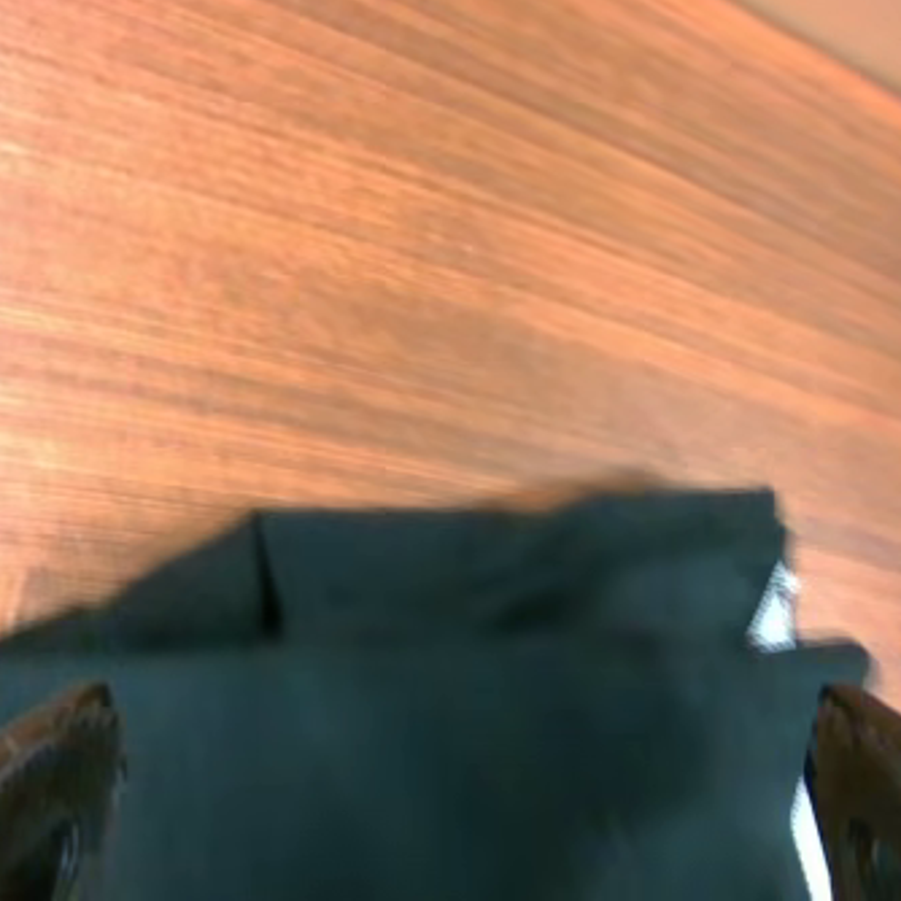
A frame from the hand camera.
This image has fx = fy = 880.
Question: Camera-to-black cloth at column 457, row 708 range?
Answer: About 10.1 inches.

